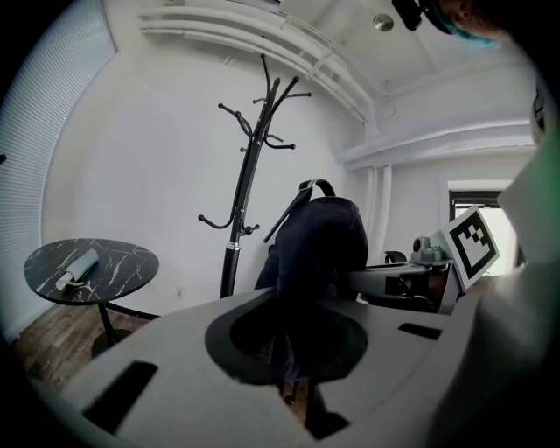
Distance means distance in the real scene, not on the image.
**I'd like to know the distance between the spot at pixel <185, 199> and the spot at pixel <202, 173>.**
About 23.4 cm

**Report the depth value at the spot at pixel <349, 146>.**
About 162.7 cm

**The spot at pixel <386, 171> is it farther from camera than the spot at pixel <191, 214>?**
Yes

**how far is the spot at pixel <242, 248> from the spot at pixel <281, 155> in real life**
About 91.0 cm

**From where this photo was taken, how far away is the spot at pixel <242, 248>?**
About 106.3 cm

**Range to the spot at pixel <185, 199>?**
About 84.9 cm

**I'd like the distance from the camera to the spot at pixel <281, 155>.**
About 116.1 cm

